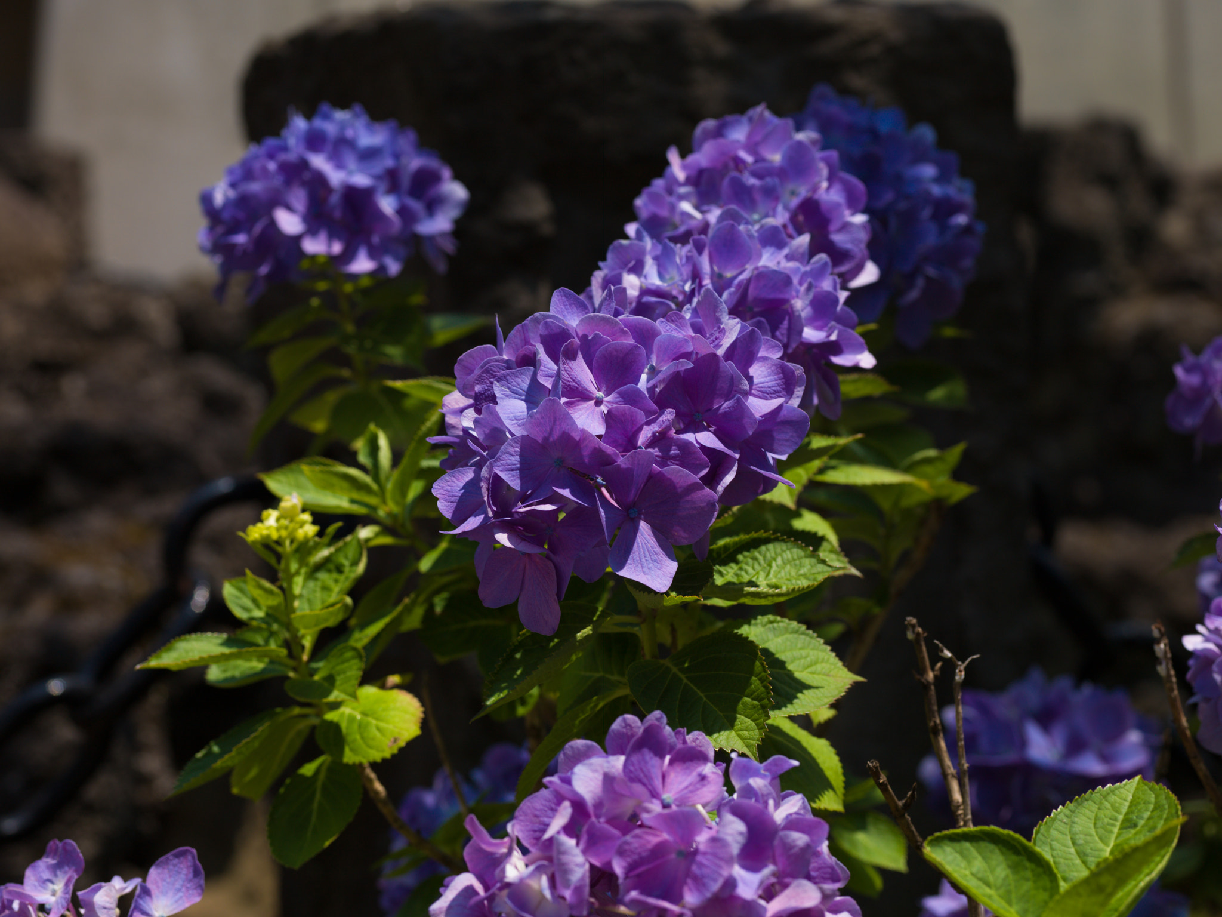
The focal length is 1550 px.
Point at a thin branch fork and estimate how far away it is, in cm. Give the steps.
Pixel: (936, 718)
Edges: (912, 618), (960, 825)
Span in pixels = √((960 - 912)² + (825 - 618)²) = 212 px
True span ≈ 9.0 cm
Depth = focal length · true span / span in pixels = 1550 · 9.0 / 212 = 65.8 cm
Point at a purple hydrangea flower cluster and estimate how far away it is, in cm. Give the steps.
Pixel: (610, 444)
Edges: (452, 532), (782, 352)
Span in pixels = √((782 - 452)² + (532 - 352)²) = 376 px
True span ≈ 15.2 cm
Depth = focal length · true span / span in pixels = 1550 · 15.2 / 376 = 62.7 cm
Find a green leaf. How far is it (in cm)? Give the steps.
Pixel: (768, 569)
Edges: (713, 574), (847, 562)
Span in pixels = √((847 - 713)² + (574 - 562)²) = 135 px
True span ≈ 5.9 cm
Depth = focal length · true span / span in pixels = 1550 · 5.9 / 135 = 67.7 cm
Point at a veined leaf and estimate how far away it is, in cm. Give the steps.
Pixel: (208, 652)
Edges: (136, 667), (283, 647)
Span in pixels = √((283 - 136)² + (667 - 647)²) = 148 px
True span ≈ 7.1 cm
Depth = focal length · true span / span in pixels = 1550 · 7.1 / 148 = 74.4 cm
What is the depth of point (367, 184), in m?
0.915
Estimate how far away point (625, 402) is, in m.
0.617
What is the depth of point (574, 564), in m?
0.636
